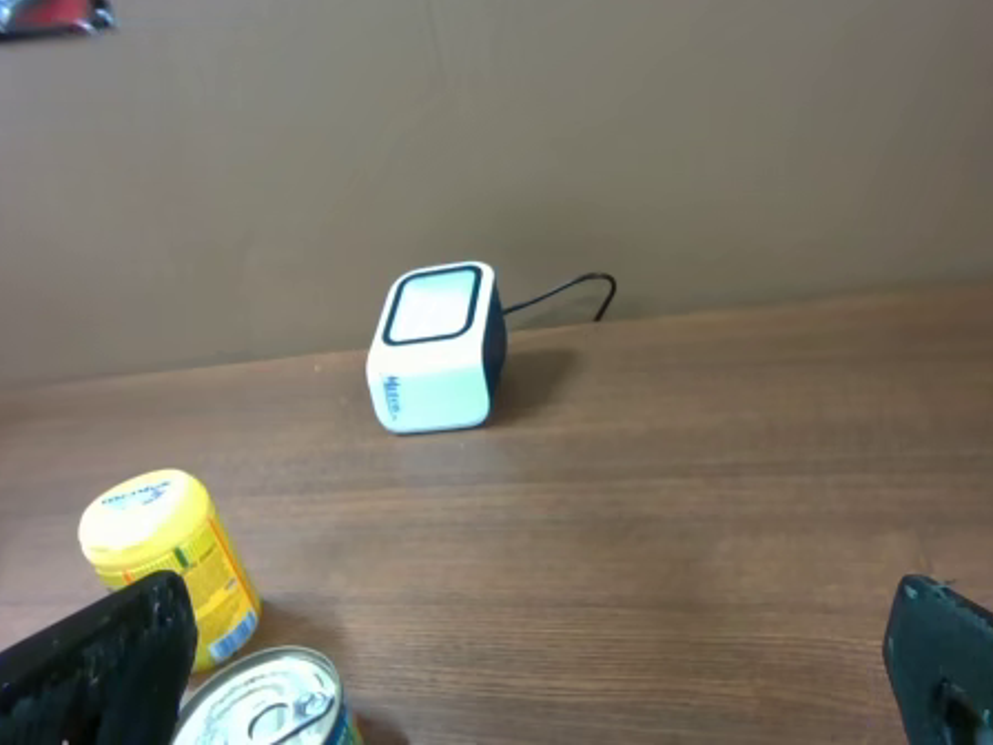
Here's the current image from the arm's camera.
Query: Would you say the tin can at pixel [269, 701] sits to the left of the claw? Yes or no?
Result: Yes
Query: From the camera's view, is my hand to the right of the yellow jar at pixel [151, 526]? Yes or no?
Result: Yes
Query: Versus the white barcode scanner at pixel [442, 333], is the yellow jar at pixel [151, 526] closer or farther in camera depth?
Result: closer
Query: which way should the gripper go, right or left, to give the white barcode scanner at pixel [442, 333] more room?
Result: right
Query: Which direction on screen, down or up, brings the white barcode scanner at pixel [442, 333] to the tin can at pixel [269, 701]?
Result: down
